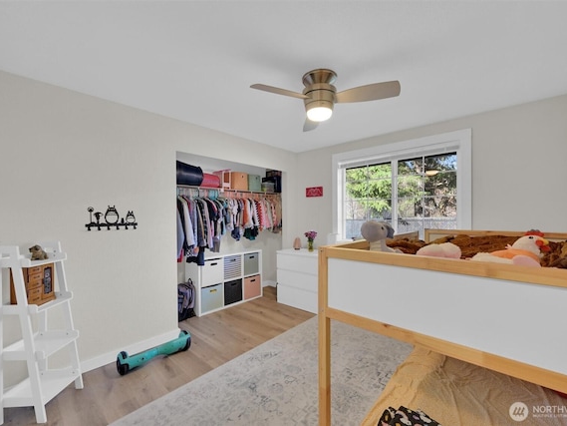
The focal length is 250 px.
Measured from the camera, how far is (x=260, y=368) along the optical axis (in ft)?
6.75

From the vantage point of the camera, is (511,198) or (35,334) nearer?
(35,334)

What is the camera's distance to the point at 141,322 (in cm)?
241

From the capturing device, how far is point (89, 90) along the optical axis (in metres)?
2.04

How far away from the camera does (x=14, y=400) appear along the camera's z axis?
156 cm

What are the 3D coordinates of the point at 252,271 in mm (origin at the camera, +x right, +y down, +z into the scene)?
(-471, 895, 3843)

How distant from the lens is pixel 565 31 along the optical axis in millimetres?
1420

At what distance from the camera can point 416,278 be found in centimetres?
85

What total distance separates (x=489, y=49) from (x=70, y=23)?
2415 mm

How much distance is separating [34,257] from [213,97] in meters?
1.75

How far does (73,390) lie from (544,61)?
13.2 ft

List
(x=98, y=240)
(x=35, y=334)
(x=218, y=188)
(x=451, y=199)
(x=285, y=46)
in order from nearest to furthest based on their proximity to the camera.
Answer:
(x=285, y=46) < (x=35, y=334) < (x=98, y=240) < (x=451, y=199) < (x=218, y=188)

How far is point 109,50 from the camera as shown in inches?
61.3

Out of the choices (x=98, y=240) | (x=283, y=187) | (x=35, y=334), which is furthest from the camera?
(x=283, y=187)

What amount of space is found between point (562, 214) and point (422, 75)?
5.92 ft

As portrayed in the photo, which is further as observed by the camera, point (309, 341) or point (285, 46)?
point (309, 341)

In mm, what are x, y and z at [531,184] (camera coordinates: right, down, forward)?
(2304, -268, 2362)

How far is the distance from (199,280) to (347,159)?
2.58 meters

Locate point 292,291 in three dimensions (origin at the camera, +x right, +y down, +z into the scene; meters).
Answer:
(0.12, 1.08, 3.47)

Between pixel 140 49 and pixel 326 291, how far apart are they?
1.78 m

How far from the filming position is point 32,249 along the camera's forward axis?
5.62 feet

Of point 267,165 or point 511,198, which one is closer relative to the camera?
point 511,198

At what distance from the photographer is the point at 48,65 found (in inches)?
67.1
